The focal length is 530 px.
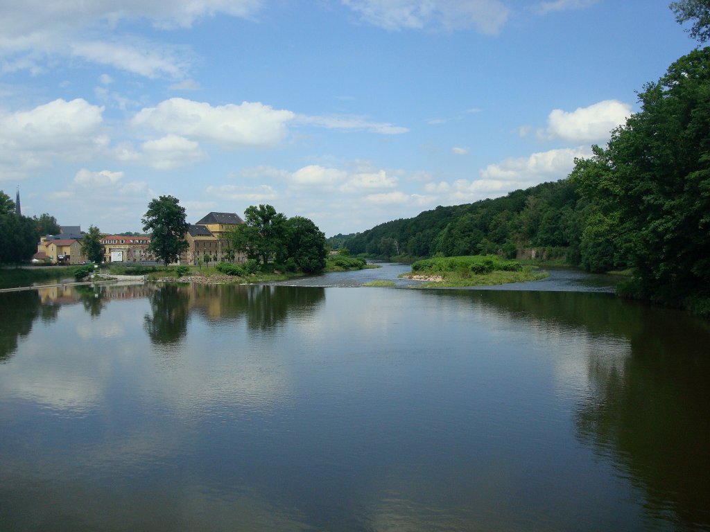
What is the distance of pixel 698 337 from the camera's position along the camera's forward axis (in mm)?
21766

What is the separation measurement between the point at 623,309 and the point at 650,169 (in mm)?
8272

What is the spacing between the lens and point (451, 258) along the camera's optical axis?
68.5m

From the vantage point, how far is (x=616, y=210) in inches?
1299

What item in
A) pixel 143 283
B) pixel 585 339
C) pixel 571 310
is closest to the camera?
pixel 585 339

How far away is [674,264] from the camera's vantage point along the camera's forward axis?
2788 cm

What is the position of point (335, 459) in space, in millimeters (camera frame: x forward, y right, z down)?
(10234, -367, 3733)

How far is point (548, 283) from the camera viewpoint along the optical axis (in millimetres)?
53594

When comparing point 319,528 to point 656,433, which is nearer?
point 319,528

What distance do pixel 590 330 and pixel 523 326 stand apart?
297 centimetres

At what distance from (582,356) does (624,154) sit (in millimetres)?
15975

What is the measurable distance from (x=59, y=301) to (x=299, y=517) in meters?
38.5

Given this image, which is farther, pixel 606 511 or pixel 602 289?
pixel 602 289

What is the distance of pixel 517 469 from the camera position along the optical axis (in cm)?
977

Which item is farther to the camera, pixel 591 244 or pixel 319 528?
pixel 591 244

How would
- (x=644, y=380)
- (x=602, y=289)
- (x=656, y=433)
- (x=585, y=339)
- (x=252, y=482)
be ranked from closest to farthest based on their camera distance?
(x=252, y=482) → (x=656, y=433) → (x=644, y=380) → (x=585, y=339) → (x=602, y=289)

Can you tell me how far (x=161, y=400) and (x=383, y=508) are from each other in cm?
772

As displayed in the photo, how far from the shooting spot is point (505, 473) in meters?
9.61

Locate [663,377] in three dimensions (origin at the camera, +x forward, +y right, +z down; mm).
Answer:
(15688, 9121, 3306)

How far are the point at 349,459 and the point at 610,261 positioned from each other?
6201 cm

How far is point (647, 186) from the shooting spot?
27328mm

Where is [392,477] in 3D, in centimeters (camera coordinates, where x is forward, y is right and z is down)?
(948, 67, 378)

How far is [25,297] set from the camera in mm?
43219
